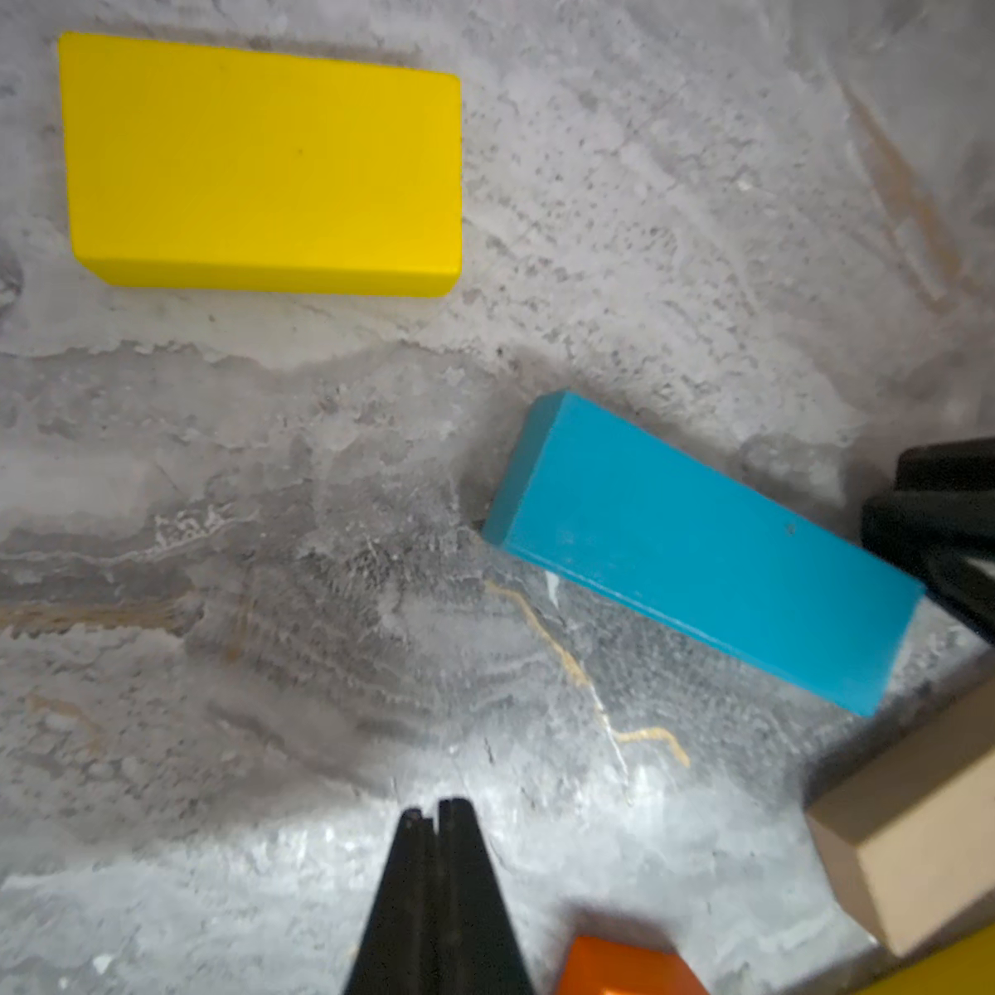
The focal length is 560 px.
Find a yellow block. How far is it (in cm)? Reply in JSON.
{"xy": [259, 171], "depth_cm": 8.4}
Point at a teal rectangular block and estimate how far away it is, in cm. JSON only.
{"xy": [613, 509], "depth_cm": 9.8}
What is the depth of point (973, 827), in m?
0.123
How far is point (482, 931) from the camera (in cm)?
6.6
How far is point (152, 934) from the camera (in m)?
0.107
